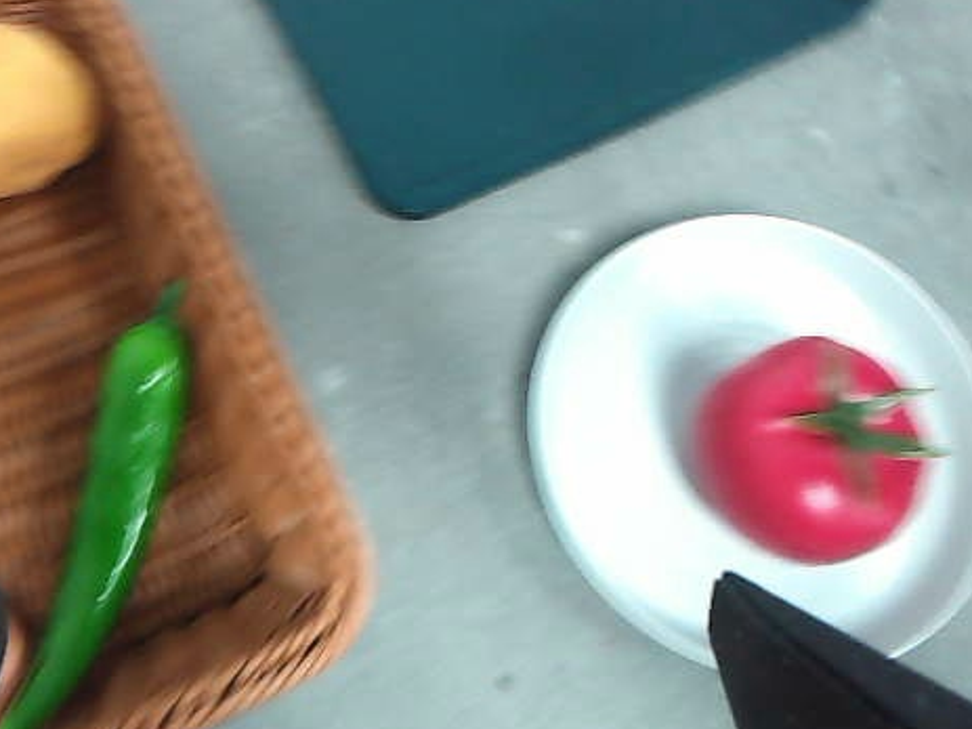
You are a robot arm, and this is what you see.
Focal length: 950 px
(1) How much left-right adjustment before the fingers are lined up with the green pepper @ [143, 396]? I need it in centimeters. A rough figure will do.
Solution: 8 cm to the left
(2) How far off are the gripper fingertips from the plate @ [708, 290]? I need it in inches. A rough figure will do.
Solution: ~13 in
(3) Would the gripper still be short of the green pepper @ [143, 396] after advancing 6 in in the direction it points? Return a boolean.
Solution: True
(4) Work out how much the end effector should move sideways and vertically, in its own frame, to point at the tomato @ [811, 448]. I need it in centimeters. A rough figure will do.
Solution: 16 cm to the right, 7 cm down
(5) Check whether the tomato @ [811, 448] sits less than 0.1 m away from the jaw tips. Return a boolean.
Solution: False
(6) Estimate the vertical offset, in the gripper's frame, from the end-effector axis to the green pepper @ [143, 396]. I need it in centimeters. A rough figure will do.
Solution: 6 cm down
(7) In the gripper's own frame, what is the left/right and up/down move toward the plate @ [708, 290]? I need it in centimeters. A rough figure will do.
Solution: 15 cm to the right, 4 cm down
